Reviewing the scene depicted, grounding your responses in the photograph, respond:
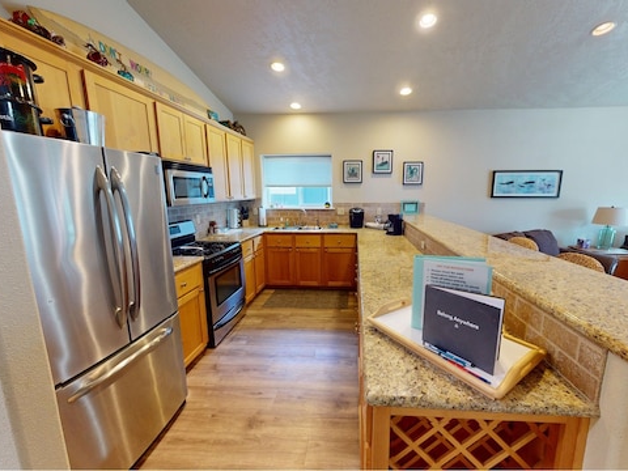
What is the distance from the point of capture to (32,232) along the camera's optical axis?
1059mm

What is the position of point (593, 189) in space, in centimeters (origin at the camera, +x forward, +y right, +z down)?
(340, 410, -68)

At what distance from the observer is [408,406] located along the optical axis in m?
0.66

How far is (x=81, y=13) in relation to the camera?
1944 millimetres

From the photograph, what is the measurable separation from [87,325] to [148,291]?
32 cm

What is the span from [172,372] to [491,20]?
3.56m

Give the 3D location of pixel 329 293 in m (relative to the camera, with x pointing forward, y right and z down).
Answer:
(3.62, 0.25, 0.81)

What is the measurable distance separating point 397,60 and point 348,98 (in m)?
0.89

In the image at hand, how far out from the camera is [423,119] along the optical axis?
12.1 feet

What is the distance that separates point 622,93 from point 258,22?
14.2 feet

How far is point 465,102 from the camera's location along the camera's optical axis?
336 cm

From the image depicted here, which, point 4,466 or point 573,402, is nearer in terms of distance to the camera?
point 573,402

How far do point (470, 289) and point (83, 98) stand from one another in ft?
7.39

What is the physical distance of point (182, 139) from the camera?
2522 millimetres

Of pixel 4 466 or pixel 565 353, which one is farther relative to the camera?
pixel 4 466

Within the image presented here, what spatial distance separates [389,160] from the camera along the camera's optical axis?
3.87 meters

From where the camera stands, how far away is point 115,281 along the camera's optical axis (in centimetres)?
133

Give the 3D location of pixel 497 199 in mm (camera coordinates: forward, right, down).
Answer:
(3688, 2820, -550)

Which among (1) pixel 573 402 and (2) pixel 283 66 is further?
(2) pixel 283 66

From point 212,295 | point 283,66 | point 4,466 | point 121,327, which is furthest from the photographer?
point 283,66

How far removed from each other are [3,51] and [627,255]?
560 cm

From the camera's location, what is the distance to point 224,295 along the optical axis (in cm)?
261

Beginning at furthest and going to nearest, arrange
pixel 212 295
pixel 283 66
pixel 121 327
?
pixel 283 66 → pixel 212 295 → pixel 121 327
